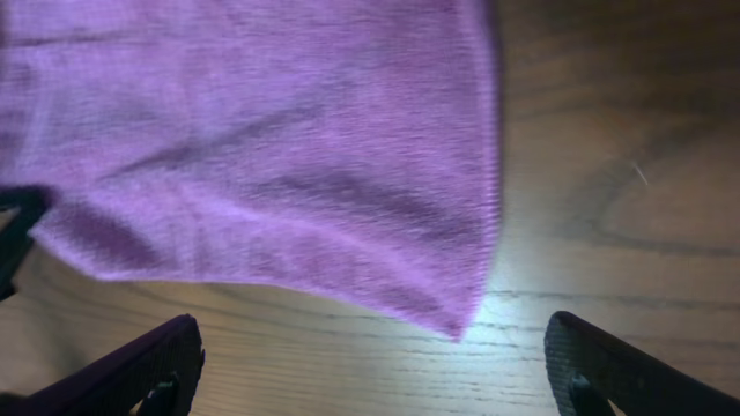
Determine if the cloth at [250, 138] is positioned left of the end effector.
Yes
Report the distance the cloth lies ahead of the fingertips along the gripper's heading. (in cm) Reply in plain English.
11.9 cm along the approach axis.
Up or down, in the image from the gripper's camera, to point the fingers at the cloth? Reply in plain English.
Should be up.
